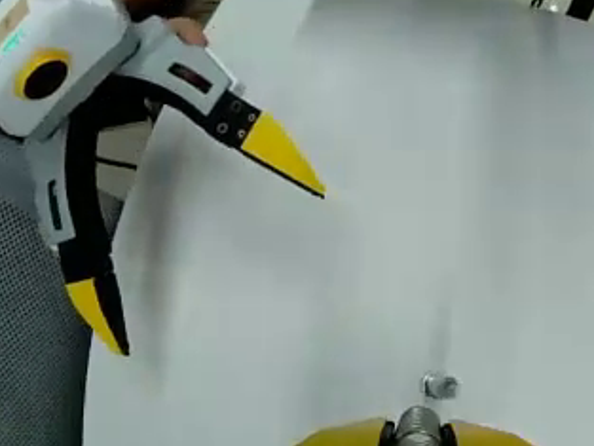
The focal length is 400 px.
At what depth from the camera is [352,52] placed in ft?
1.076

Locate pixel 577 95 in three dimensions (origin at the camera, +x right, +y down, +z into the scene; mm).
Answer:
(234, -118, 274)

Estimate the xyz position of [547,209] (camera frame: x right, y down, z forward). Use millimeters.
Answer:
(175, -12, 244)

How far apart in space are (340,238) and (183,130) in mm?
169

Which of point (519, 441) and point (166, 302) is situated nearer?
point (519, 441)

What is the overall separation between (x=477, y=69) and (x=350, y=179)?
0.495 feet

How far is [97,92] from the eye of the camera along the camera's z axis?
0.612ft

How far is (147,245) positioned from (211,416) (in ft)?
0.435

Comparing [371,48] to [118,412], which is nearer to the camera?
[118,412]

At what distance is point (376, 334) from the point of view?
238 mm

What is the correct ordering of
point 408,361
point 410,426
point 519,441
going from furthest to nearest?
point 408,361 > point 410,426 > point 519,441

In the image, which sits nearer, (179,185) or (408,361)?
(408,361)

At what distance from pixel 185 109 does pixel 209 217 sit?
11.2cm

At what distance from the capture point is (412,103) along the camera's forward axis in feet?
0.971

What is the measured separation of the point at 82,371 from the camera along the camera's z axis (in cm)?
28.6

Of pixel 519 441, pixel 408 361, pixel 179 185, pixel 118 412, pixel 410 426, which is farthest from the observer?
pixel 179 185

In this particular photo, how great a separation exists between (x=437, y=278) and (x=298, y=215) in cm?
10.3

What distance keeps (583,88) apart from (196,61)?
314 millimetres

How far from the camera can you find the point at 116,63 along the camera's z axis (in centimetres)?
17.4

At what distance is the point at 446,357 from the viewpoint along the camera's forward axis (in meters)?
0.224

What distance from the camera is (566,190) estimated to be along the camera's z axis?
246 millimetres

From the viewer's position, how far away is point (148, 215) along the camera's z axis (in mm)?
305

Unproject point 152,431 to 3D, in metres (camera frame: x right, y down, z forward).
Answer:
(-0.111, 0.139, 0.244)
